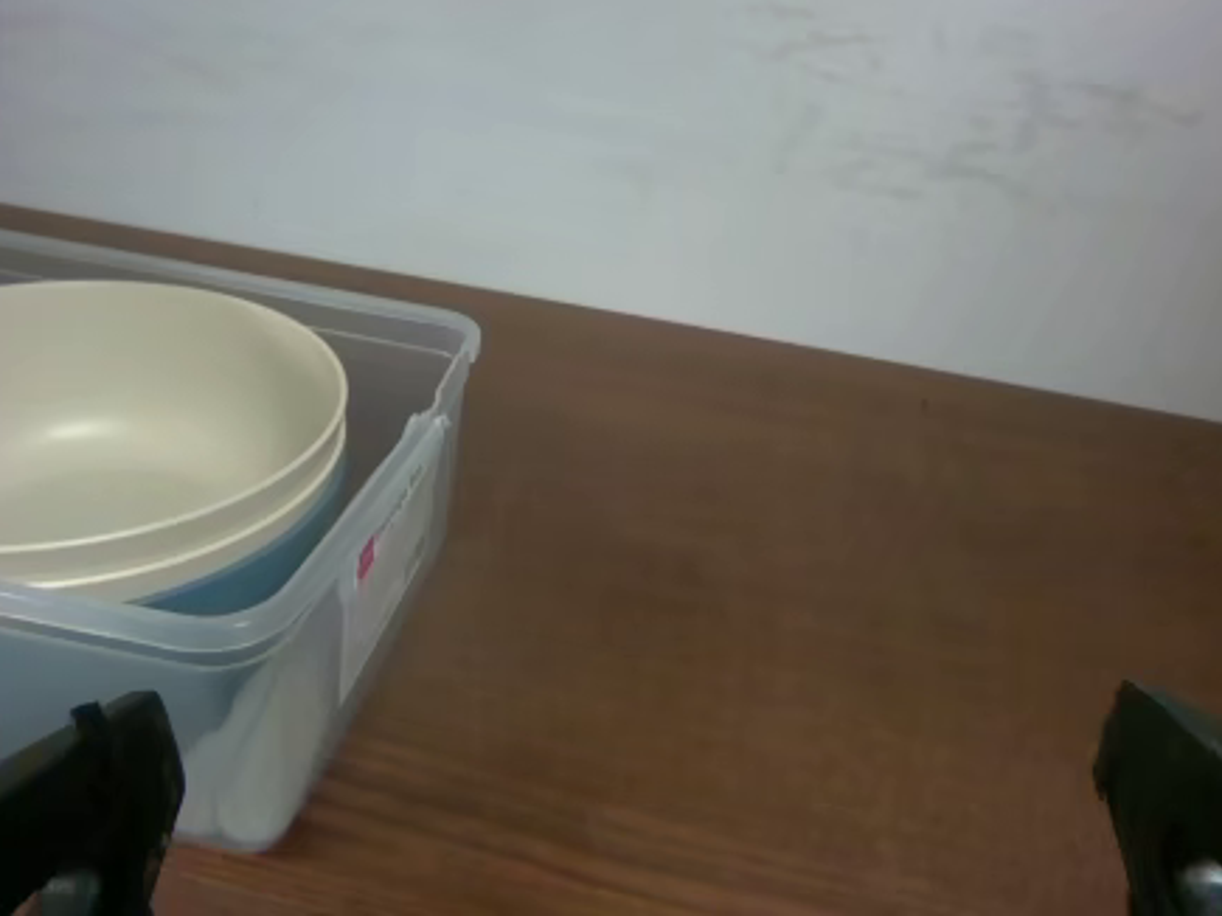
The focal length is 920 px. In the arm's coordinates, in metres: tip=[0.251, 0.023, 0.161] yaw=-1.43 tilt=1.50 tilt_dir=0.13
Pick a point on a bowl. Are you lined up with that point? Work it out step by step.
Bowl: at (37, 425)
Spot straight below the gripper: below the picture
Gap right in the picture ≈ -0.213 m
Gap up in the picture ≈ 0.237 m
Picture right, in the arm's axes = (cos(yaw), sin(yaw)) = (cos(-1.43), sin(-1.43)) = (0.140, -0.990)
Picture up, in the arm's axes = (-sin(yaw), cos(yaw)) = (0.990, 0.140)
Move = gap right × picture right + gap up × picture up = -0.213 × (0.140, -0.990) + 0.237 × (0.990, 0.140) = (0.205, 0.244) m
New position = tip + move = (0.251, 0.023) + (0.205, 0.244) = (0.456, 0.267) m
Distance to move = √(0.205² + 0.244²) = 0.319 m
Lined up (within 0.02 m)? 0.319 ≥ 0.02, so no
